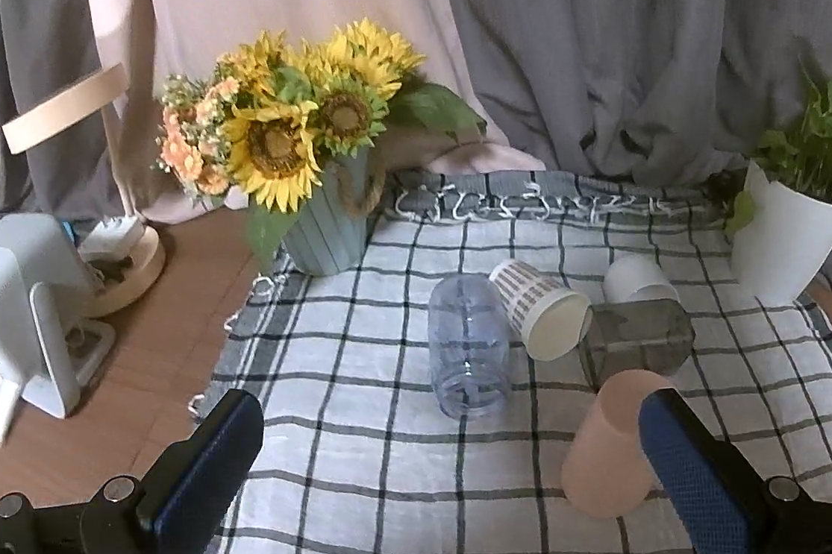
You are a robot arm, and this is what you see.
Pushing the small white cup at pixel (553, 316) from its right side in the image, would it travel toward the edge or the middle of the photo?
Answer:
the middle
If pixels are streamed from the bottom row upward, does the pink cup at pixel (607, 478) arrive before the small white cup at pixel (553, 316)?
Answer:
yes
